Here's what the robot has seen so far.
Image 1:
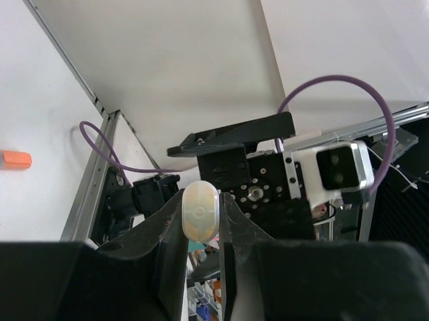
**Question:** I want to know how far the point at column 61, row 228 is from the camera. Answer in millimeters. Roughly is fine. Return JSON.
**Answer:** {"answer_mm": 403}

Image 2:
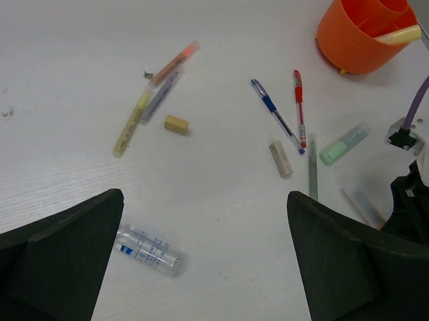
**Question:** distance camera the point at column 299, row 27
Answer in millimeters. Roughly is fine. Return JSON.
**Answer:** {"answer_mm": 538}

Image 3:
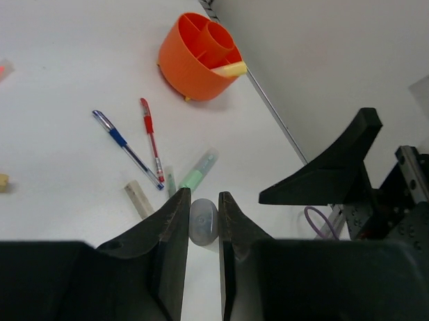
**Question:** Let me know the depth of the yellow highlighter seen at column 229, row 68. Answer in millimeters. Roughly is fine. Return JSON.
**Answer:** {"answer_mm": 483}

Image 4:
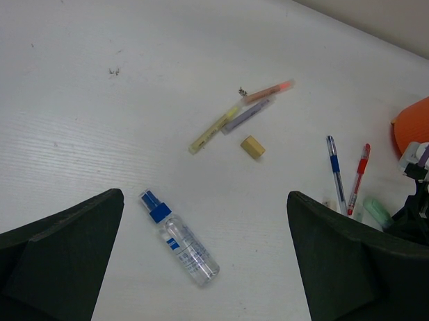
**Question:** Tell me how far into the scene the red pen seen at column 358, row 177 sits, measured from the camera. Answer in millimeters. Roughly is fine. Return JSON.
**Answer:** {"answer_mm": 473}

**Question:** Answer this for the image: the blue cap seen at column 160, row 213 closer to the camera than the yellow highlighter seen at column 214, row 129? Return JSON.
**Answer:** {"answer": true}

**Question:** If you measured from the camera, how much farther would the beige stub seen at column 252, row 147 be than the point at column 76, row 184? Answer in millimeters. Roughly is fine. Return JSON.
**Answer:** {"answer_mm": 80}

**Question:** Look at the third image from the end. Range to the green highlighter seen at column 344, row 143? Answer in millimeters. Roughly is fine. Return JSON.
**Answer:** {"answer_mm": 449}

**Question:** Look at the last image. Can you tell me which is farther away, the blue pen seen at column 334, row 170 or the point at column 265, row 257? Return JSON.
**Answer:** {"answer": "blue pen seen at column 334, row 170"}

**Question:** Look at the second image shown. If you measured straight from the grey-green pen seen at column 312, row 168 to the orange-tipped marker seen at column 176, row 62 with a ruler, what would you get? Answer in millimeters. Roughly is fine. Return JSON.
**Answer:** {"answer_mm": 277}

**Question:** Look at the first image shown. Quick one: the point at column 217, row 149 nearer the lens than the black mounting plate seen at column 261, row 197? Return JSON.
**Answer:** {"answer": true}

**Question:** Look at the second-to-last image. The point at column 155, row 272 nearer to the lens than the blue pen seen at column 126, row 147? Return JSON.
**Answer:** {"answer": true}

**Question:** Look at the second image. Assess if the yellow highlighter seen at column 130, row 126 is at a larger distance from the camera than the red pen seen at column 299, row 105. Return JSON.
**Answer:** {"answer": false}

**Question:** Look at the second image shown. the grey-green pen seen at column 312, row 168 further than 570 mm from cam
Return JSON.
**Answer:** {"answer": false}

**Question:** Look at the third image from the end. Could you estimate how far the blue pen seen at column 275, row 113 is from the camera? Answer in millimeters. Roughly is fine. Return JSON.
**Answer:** {"answer_mm": 447}

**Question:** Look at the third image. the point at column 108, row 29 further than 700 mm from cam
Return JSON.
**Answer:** {"answer": false}

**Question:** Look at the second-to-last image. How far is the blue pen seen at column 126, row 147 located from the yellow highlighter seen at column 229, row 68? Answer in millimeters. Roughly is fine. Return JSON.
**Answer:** {"answer_mm": 228}

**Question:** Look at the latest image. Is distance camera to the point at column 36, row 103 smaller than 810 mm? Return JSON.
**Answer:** {"answer": true}

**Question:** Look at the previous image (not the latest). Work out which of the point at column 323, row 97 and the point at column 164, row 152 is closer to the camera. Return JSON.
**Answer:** {"answer": "point at column 164, row 152"}

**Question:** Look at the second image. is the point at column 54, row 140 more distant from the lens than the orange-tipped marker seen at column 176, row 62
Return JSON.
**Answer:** {"answer": false}

